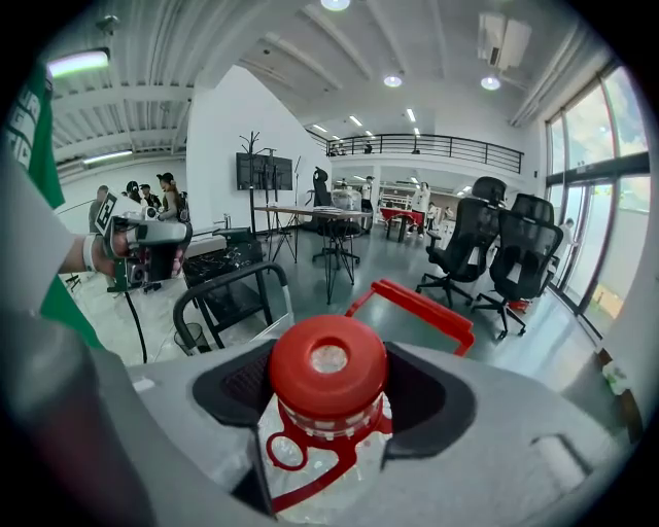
> How far off is the point at x=302, y=245 from whoever took this picture? Measure in feet. No need to be exact.
The point at x=302, y=245 sits about 9 ft away.
> Say which is nearer to the lens: the point at x=311, y=143 or the point at x=226, y=208.
Closer: the point at x=226, y=208
> Which is closer to where the photo was taken from, the point at x=252, y=334 or the point at x=197, y=204?
The point at x=252, y=334, it seems.
> What's the distance to the point at x=385, y=305 from the camera position? Measure in feet. No need to be exact.
The depth is 4 ft.
